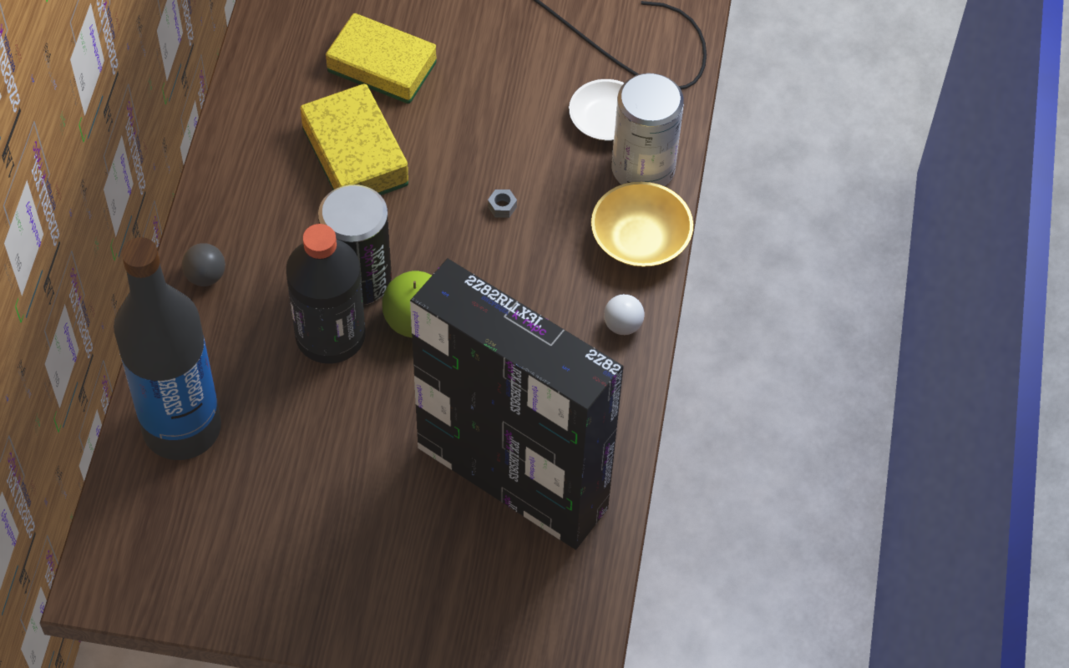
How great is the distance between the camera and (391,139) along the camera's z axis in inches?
88.05

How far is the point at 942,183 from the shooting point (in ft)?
9.483

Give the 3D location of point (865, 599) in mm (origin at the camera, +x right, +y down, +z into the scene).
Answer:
(441, 354, 2915)

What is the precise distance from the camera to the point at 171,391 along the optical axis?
1972 mm

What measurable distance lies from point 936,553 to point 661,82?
599mm

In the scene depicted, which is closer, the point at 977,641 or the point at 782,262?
the point at 977,641

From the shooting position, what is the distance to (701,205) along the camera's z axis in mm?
3242

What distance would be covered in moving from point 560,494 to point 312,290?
303 mm

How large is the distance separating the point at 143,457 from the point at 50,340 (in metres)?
0.481

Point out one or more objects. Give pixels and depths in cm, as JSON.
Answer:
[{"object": "ball", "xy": [203, 265], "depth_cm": 215.2}, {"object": "bottle", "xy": [165, 359], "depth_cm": 192.6}]

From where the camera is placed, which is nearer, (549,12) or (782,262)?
(549,12)

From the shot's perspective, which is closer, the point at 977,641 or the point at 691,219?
the point at 977,641

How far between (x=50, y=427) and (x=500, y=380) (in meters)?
0.882

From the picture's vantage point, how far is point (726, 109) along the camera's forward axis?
3.336m

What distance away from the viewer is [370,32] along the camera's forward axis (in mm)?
2319

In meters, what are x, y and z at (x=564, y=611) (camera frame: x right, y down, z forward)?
(0.027, 0.255, 2.009)

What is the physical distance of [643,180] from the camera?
7.323 ft

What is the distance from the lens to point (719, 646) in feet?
9.434
